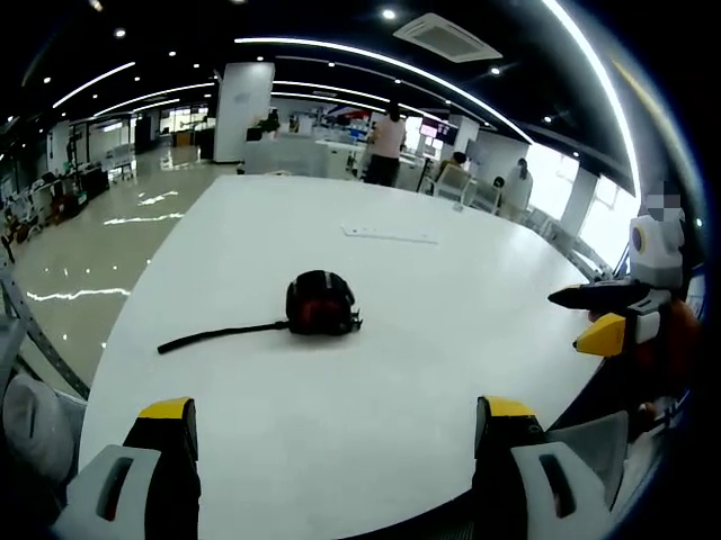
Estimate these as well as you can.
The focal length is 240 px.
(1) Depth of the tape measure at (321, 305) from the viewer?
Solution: 289 millimeters
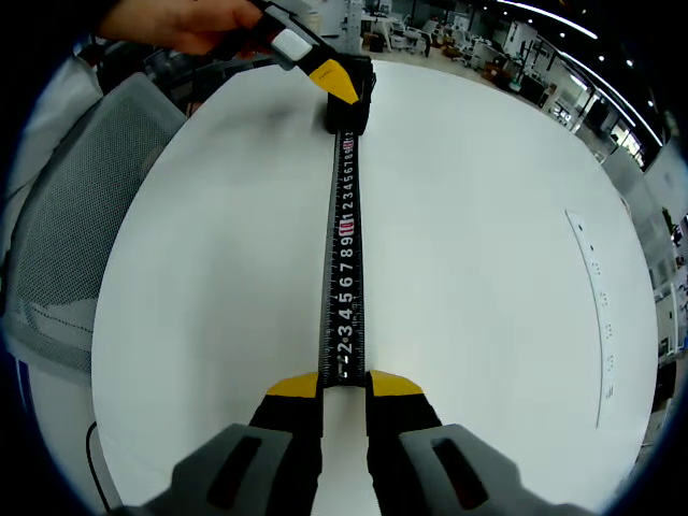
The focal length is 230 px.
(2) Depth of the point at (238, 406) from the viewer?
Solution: 115 millimeters
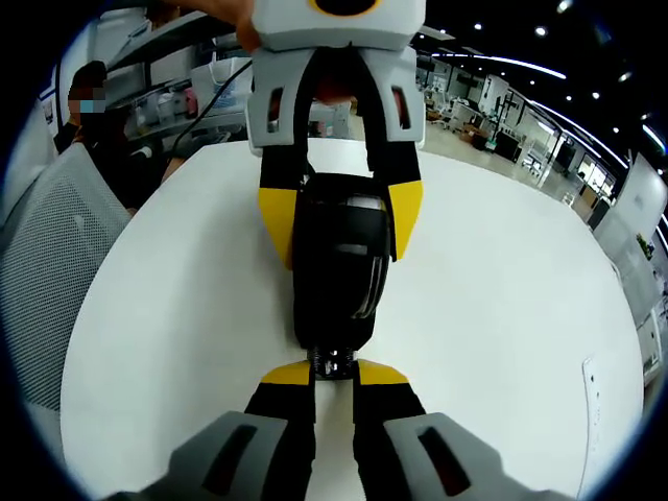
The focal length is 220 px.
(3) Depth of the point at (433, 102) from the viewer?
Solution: 3647 millimeters
